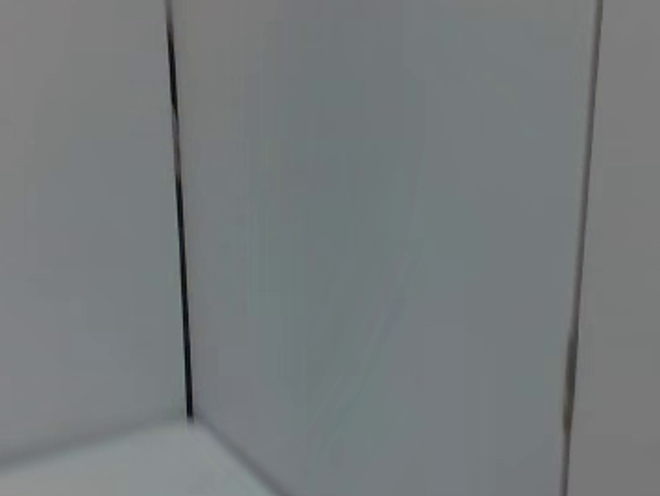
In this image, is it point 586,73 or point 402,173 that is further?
point 402,173

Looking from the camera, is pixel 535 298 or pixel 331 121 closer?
pixel 535 298

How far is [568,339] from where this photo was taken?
50.0 centimetres

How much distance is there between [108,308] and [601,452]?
0.438 metres

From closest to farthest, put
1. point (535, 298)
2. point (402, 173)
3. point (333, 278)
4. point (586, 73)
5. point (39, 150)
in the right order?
point (586, 73), point (535, 298), point (402, 173), point (333, 278), point (39, 150)

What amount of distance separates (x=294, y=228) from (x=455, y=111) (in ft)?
0.616

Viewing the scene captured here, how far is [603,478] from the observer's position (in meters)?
0.496

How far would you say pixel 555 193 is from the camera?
0.489 metres

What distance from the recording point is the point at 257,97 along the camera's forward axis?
2.314 feet

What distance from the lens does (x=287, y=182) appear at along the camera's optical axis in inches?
27.36

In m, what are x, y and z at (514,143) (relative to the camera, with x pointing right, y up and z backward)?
(0.084, 0.048, -0.506)

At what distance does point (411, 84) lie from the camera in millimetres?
567

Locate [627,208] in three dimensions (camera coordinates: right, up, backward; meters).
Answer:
(0.122, 0.016, -0.452)

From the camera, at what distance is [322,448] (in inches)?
28.37

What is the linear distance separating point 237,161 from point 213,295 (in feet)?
0.392

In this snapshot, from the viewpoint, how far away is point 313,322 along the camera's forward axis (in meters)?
0.702

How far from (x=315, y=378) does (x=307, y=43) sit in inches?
8.32

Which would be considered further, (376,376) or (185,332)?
(185,332)

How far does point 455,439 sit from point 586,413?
109mm

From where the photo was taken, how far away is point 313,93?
649 mm

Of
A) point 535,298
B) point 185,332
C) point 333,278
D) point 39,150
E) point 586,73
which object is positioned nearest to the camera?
point 586,73

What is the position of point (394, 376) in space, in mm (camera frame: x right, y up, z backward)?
(37, -73, -633)

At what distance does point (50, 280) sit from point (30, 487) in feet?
0.466
